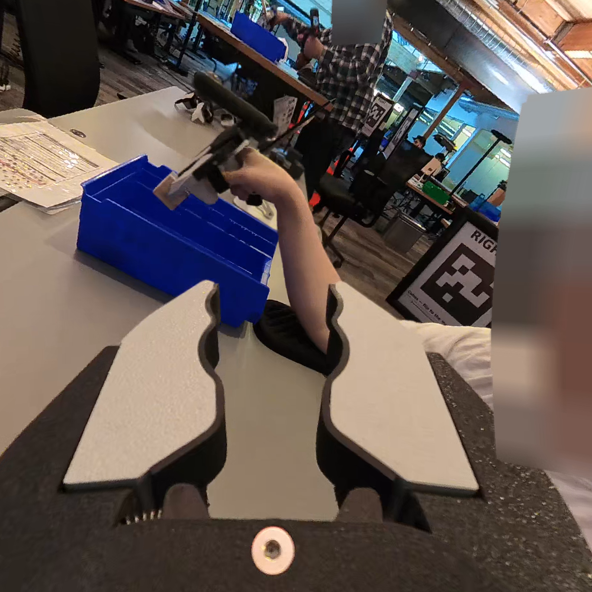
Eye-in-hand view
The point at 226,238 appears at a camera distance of 67 cm.
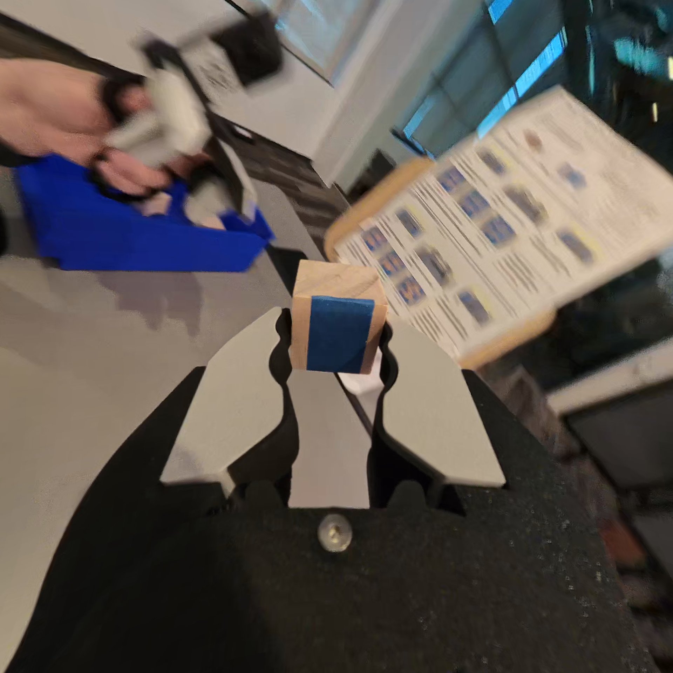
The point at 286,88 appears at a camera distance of 265 cm.
